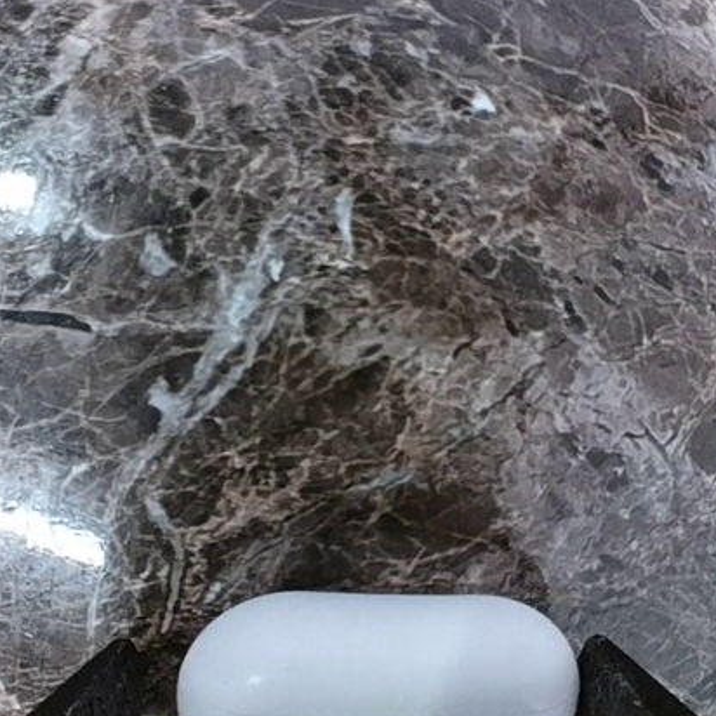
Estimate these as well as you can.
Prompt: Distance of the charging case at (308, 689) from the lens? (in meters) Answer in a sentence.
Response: The charging case sits about 0.077 m away.

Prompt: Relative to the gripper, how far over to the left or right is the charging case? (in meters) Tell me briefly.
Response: Looks like 0.007 m to the left.

